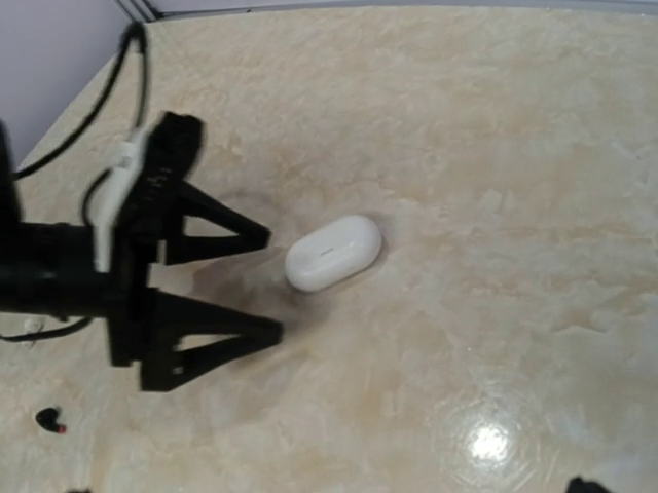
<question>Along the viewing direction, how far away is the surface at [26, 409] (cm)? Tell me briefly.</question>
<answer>41.8 cm from the camera.</answer>
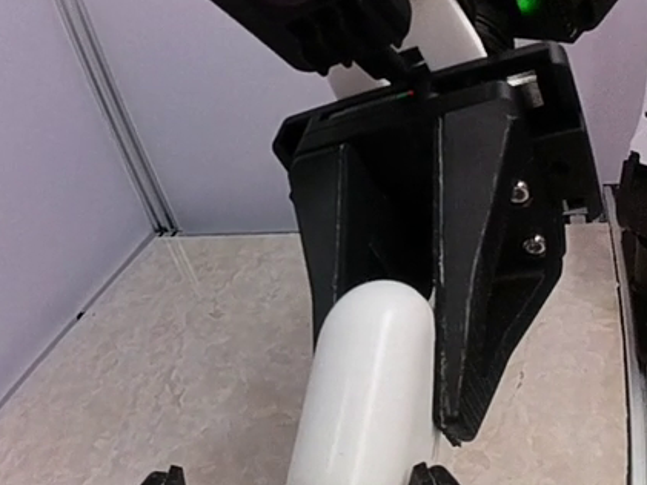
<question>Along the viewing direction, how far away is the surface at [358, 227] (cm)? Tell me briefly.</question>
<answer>14.8 cm from the camera.</answer>
